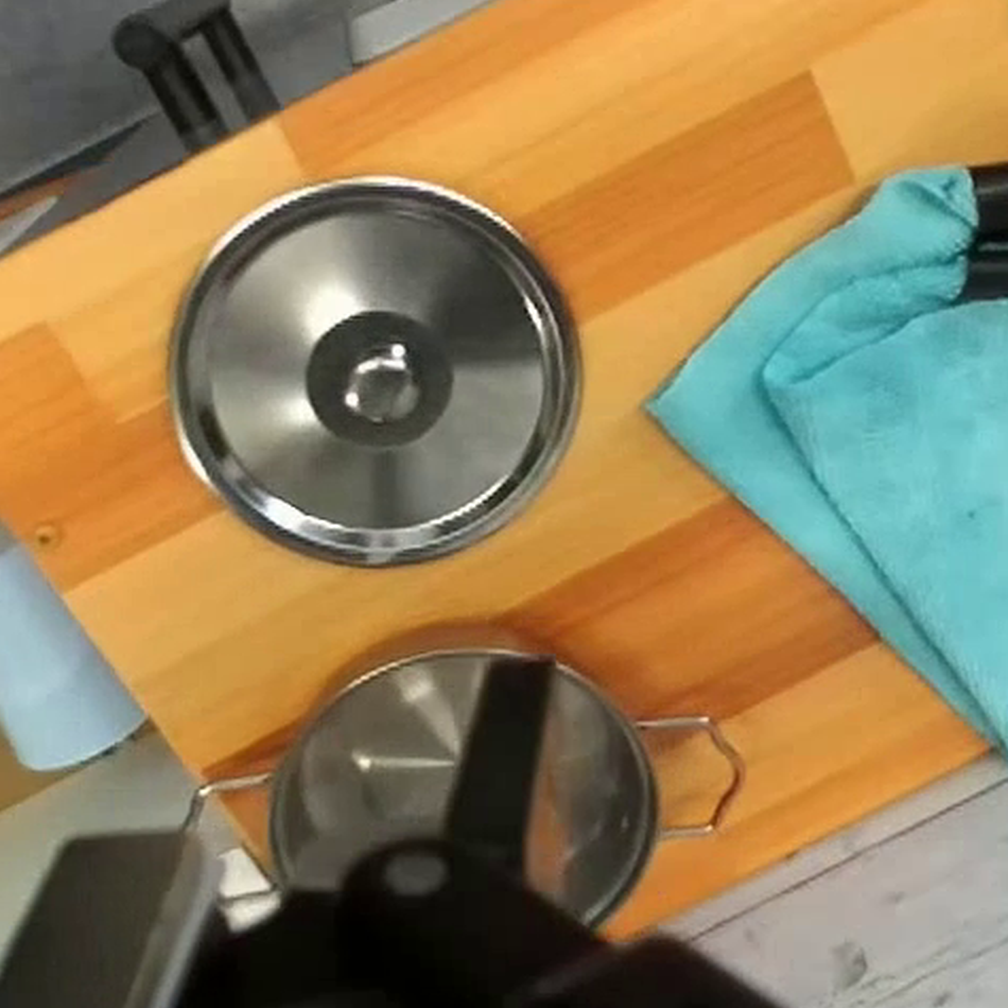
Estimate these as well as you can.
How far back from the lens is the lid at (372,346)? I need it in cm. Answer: approx. 38.2cm
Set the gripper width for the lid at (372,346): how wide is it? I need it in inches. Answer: approx. 3.9in
